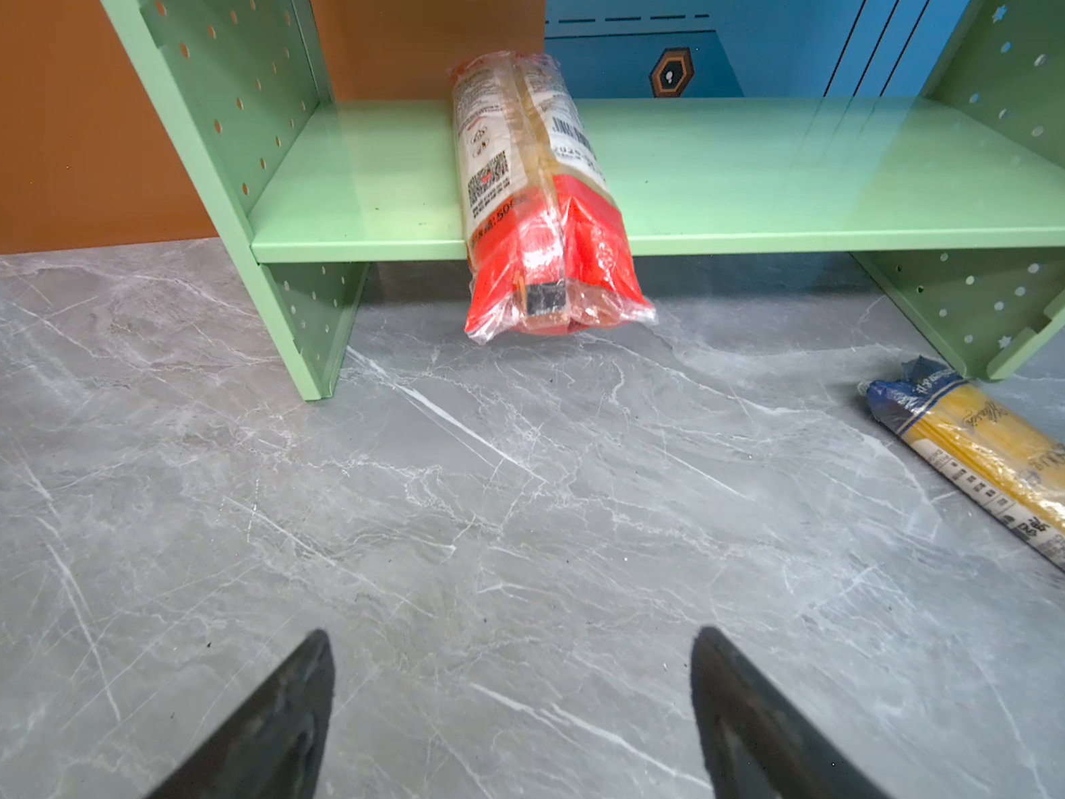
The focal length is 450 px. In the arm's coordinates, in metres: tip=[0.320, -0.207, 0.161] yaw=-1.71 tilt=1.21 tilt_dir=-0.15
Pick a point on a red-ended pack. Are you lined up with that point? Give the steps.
Red-ended pack: pixel (534, 210)
Where the gripper would land if it went straight down: (497, 759)
Gap right in the image ≈ 0.008 m
Gap up in the image ≈ 0.143 m
Image right, in the arm's axes = (cos(yaw), sin(yaw)) = (cos(-1.71), sin(-1.71)) = (-0.139, -0.990)
Image up, in the arm's axes = (-sin(yaw), cos(yaw)) = (0.990, -0.139)
Move = gap right × image right + gap up × image up = 0.008 × (-0.139, -0.990) + 0.143 × (0.990, -0.139) = (0.140, -0.028) m
New position = tip + move = (0.320, -0.207) + (0.140, -0.028) = (0.460, -0.235) m
Length of the move = √(0.140² + (-0.028)²) = 0.143 m
Lined up (within 0.02 m)? 0.143 ≥ 0.02, so no
